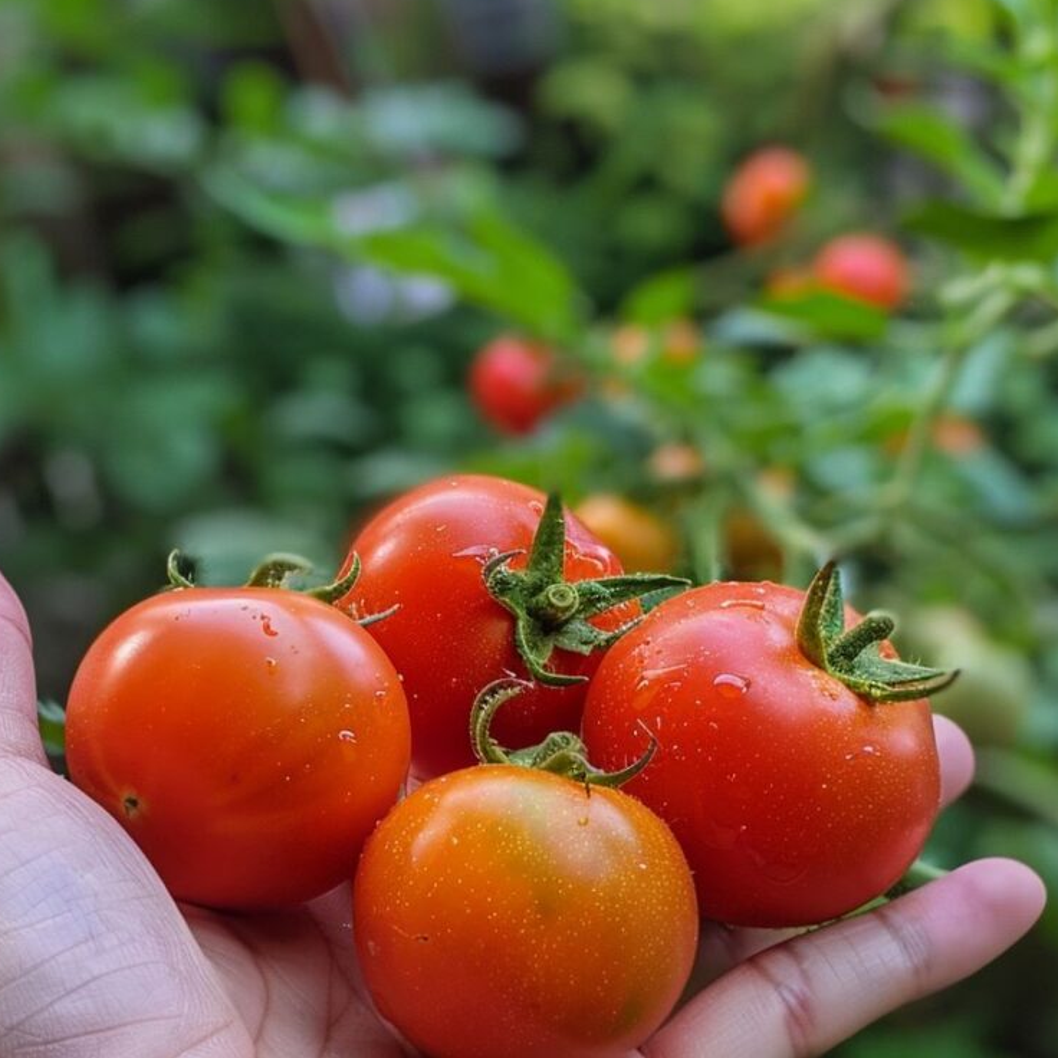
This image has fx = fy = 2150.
Checking: how far is the point at [401, 880] from my camera right now, in centimetres? Digits only.
36.5

distance from camera to the point at [331, 759], in centimetres? Digits only.
37.4

How much farther off is the unripe orange tomato near [765, 194] than the point at [807, 904], in centimetres? Digits only.
42.9

